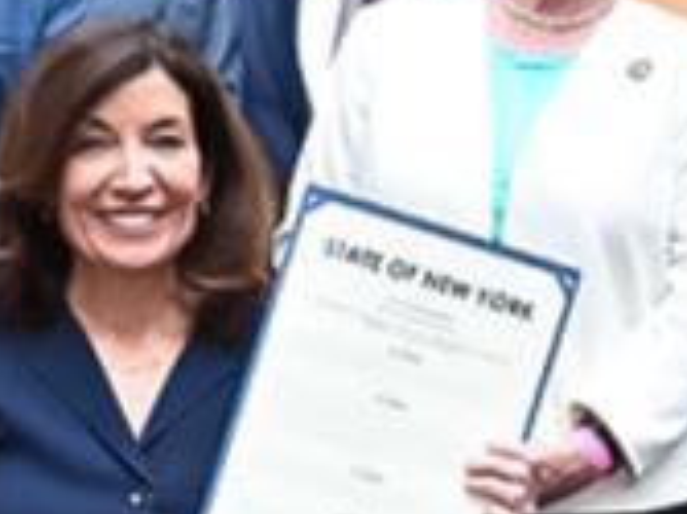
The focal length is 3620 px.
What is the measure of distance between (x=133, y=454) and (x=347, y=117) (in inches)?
24.0

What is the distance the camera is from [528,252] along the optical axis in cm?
347

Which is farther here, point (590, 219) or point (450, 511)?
point (590, 219)

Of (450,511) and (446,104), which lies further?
(446,104)

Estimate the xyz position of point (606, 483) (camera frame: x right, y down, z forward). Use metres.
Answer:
(0.27, 0.24, 3.82)

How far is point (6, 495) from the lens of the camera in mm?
3530

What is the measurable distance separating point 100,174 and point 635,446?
2.12ft

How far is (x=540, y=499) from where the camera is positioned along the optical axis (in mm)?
3774

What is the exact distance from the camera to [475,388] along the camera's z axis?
10.5 ft

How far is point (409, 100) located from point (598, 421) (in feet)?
1.34

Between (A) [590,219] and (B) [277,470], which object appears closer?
(B) [277,470]

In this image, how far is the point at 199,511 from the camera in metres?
3.49

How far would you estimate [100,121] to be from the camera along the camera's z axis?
11.8 ft

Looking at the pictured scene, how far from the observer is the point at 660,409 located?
3.81 meters

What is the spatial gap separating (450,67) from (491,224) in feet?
0.61

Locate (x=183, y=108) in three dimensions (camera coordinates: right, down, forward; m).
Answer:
(-0.16, -0.15, 3.62)

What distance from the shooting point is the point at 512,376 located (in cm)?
320

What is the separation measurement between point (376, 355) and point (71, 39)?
597 mm

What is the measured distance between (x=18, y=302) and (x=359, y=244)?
502mm

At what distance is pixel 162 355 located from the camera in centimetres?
360

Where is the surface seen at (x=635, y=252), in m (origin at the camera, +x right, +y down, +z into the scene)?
(0.31, 0.00, 3.89)
